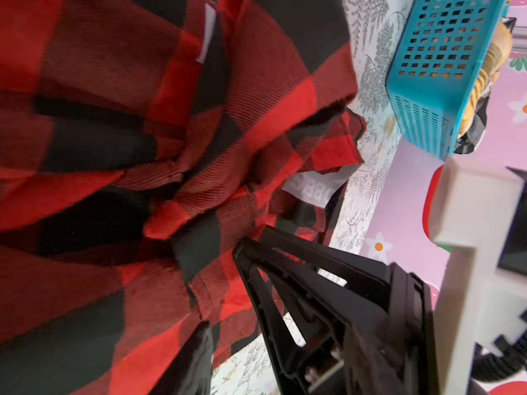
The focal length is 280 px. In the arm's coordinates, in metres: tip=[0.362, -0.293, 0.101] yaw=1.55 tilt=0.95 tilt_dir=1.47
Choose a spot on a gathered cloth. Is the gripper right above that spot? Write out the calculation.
Gathered cloth: pixel (66, 131)
Spot straight below the gripper: (171, 258)
Error right in the image ~ -0.018 m
Error up in the image ~ 0.061 m
Image right, in the arm's axes = (cos(yaw), sin(yaw)) = (cos(1.55), sin(1.55)) = (0.021, 1.000)
Image up, in the arm's axes = (-sin(yaw), cos(yaw)) = (-1.000, 0.021)
Move = error right * image right + error up * image up = -0.018 * (0.021, 1.000) + 0.061 * (-1.000, 0.021) = (-0.061, -0.017) m
Target = tip + move = (0.362, -0.293) + (-0.061, -0.017) = (0.301, -0.310) m
Distance to move = sqrt((-0.061)**2 + (-0.017)**2) = 0.063 m
Lined up (within 0.02 m)? 0.063 >= 0.02, so no
